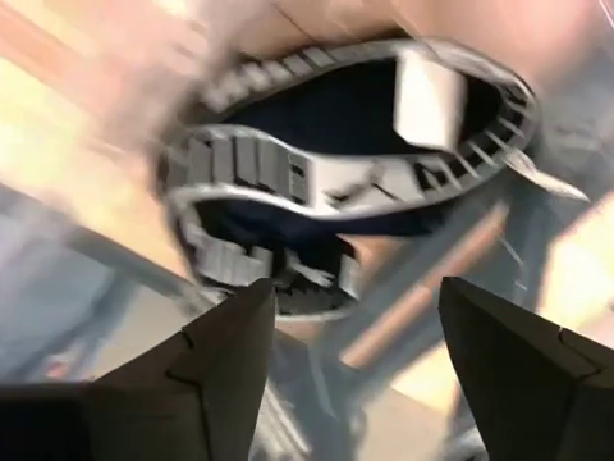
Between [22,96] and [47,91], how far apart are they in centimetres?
1.5

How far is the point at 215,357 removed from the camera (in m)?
0.068

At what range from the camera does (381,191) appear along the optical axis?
22.5 cm

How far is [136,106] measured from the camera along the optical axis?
26.0cm

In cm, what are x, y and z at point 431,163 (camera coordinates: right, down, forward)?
(7.0, -3.8, 23.0)

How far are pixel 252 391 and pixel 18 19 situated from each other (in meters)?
0.251

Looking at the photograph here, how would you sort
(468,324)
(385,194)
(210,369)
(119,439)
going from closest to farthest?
(119,439), (210,369), (468,324), (385,194)

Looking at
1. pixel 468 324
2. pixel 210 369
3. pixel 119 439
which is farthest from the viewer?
pixel 468 324

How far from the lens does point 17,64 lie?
0.243 metres

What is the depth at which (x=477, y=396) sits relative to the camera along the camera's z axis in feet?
0.278

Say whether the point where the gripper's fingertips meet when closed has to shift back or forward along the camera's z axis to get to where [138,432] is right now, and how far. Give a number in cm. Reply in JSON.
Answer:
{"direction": "back", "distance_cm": 6.3}

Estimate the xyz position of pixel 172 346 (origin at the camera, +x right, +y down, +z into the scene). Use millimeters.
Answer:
(-23, 20, 72)

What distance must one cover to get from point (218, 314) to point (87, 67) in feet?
0.740

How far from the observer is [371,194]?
22.5 cm

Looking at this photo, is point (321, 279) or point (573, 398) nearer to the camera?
point (573, 398)

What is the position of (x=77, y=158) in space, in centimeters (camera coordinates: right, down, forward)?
(-14.8, -4.7, 27.6)

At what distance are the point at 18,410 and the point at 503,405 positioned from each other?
74 mm

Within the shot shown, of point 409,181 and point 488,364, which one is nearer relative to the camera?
point 488,364

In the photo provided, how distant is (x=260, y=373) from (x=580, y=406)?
0.199 ft

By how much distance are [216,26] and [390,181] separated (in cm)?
13.2

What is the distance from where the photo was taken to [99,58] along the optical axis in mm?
245

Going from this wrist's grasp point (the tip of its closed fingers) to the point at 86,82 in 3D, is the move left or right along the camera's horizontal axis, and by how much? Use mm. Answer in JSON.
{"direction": "left", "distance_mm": 147}

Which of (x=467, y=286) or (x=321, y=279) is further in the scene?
(x=321, y=279)

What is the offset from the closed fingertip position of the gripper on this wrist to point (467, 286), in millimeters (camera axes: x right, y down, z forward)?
(21, -6, -15)

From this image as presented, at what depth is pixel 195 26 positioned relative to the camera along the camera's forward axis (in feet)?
0.780

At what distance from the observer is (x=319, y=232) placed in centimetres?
26.8

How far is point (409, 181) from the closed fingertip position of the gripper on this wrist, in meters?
0.134
